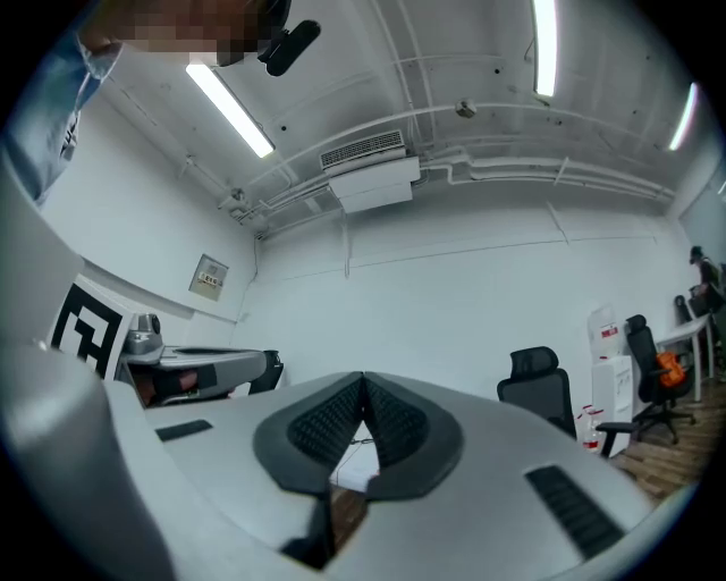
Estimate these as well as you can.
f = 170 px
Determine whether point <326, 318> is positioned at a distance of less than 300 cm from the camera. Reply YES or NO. YES
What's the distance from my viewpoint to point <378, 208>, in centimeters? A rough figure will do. It's roughly 196 cm from the lens.
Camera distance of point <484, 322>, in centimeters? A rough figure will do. Roughly 116 cm from the viewpoint.
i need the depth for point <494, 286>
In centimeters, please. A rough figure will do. Estimated at 121 cm.
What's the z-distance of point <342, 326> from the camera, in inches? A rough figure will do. Maybe 62 in.
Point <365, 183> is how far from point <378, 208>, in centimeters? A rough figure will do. It's about 51 cm.
